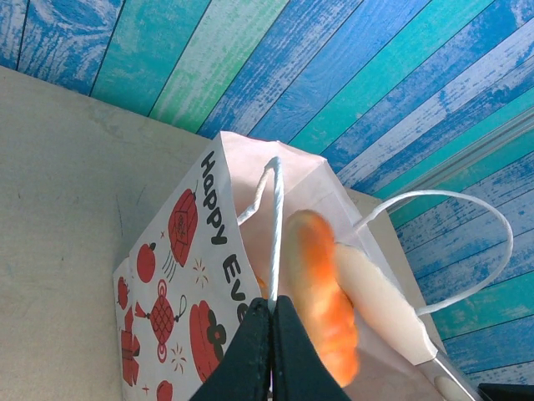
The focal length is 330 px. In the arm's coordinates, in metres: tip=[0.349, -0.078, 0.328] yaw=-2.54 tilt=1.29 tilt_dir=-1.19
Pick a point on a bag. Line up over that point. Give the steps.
Bag: pixel (178, 267)
Spot straight below the gripper: below the picture
Error right in the picture ≈ 0.018 m
Error up in the picture ≈ 0.090 m
Picture right, in the arm's axes = (cos(yaw), sin(yaw)) = (cos(-2.54), sin(-2.54)) = (-0.824, -0.566)
Picture up, in the arm's axes = (-sin(yaw), cos(yaw)) = (0.566, -0.824)
Move = error right · picture right + error up · picture up = 0.018 · (-0.824, -0.566) + 0.090 · (0.566, -0.824) = (0.036, -0.084) m
Target = tip + move = (0.349, -0.078) + (0.036, -0.084) = (0.385, -0.162) m
Distance to move = √(0.036² + (-0.084)²) = 0.091 m
Lined up before moving (within 0.02 m)? 0.091 ≥ 0.02, so no
